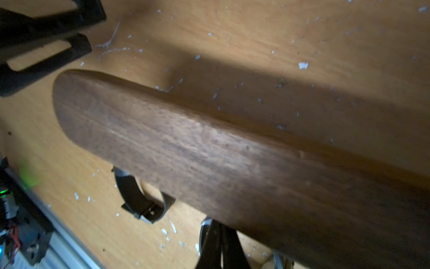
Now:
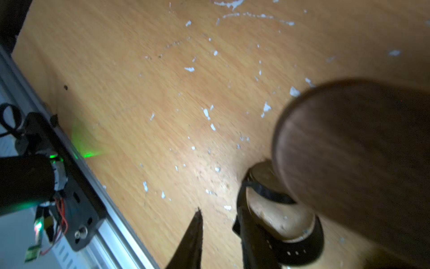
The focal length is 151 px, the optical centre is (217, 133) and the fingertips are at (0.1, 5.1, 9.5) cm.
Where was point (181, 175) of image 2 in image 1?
[97, 179]
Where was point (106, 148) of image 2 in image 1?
[45, 174]
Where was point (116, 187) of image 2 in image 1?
[57, 203]
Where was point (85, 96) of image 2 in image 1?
[24, 137]
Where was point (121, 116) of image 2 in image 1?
[51, 145]
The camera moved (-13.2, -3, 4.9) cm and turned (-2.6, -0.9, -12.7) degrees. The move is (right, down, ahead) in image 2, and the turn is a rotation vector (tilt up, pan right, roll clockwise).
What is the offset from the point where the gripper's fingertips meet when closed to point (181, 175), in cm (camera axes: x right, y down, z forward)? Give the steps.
In image 1: (97, 179)
Lens distortion: small
Without the rotation = (97, 179) rotated by (2.6, 0.9, 12.7) degrees = (96, 145)
Shift in x = 96 - 181 = -85 px
Pixels from centre = 96 - 217 = -121 px
Depth = (focal length * move right - pixels from centre * move ahead) / shift = (151 * (-13.2) - (-121) * 4.9) / (-85) = (-1993.2 - (-592.9)) / (-85) = -1400.3 / (-85) = 16.5 cm
Right of the camera ~ -4.0 cm
Down from the camera ~ 4.3 cm
From the fingertips = (right, down, depth) - fingertips = (-4.0, 4.3, 16.5) - (0.1, 5.1, 9.5) = (-4.1, -0.8, 7.0) cm
Between the fingers? no
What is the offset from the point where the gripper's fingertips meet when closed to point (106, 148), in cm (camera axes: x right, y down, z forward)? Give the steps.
In image 1: (45, 174)
Lens distortion: small
Without the rotation = (45, 174) rotated by (2.6, 0.9, 12.7) degrees = (47, 129)
Shift in x = 47 - 106 = -59 px
Pixels from centre = 47 - 217 = -170 px
Depth = (focal length * move right - pixels from centre * move ahead) / shift = (151 * (-13.2) - (-170) * 4.9) / (-59) = (-1993.2 - (-833)) / (-59) = -1160.2 / (-59) = 19.7 cm
Right of the camera ~ -14.7 cm
Down from the camera ~ 1.9 cm
From the fingertips = (right, down, depth) - fingertips = (-14.7, 1.9, 19.7) - (0.1, 5.1, 9.5) = (-14.8, -3.2, 10.2) cm
Between the fingers? no
